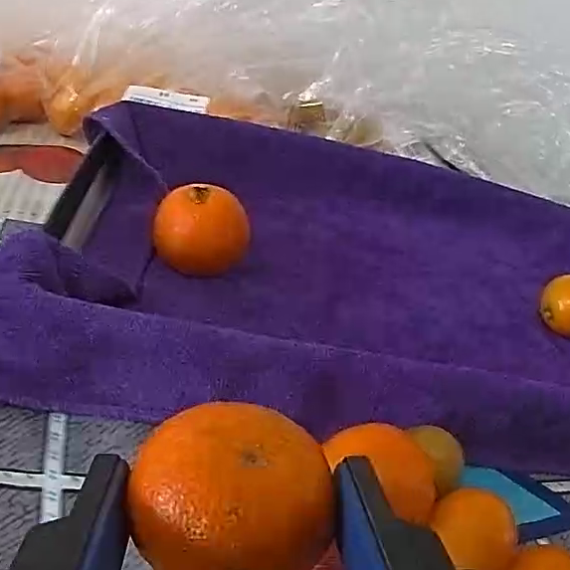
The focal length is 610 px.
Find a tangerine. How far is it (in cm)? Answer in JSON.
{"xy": [232, 488], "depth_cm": 10.0}
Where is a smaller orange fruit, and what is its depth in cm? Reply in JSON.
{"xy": [569, 304], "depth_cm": 28.3}
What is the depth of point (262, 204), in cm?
34.0
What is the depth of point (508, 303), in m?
0.306
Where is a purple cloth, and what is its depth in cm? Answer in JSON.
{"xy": [387, 283], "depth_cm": 29.7}
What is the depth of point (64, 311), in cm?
18.3
